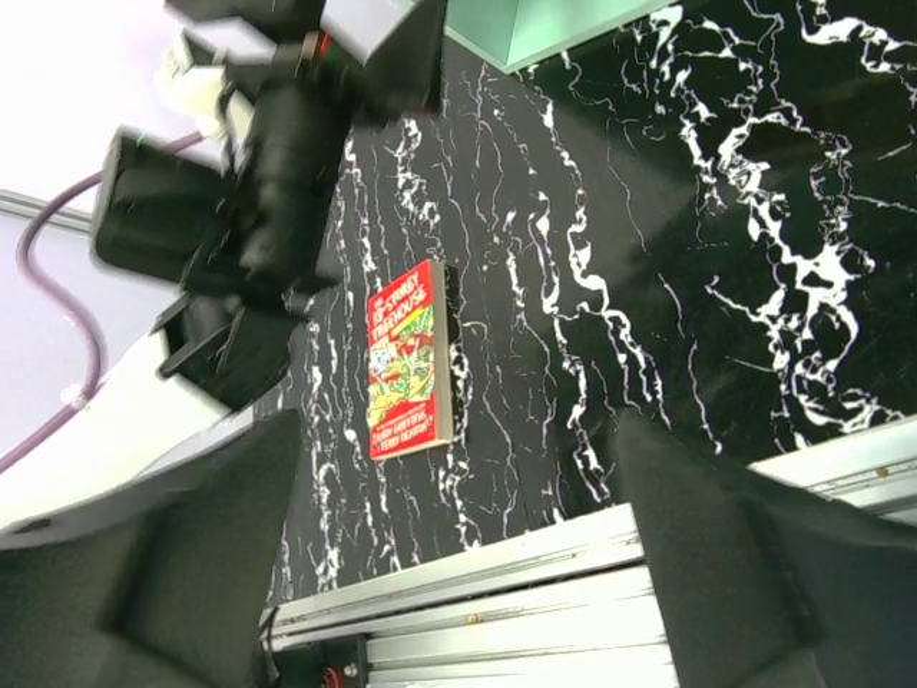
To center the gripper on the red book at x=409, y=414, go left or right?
I'm going with left.
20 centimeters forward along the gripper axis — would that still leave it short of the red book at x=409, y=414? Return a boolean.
true
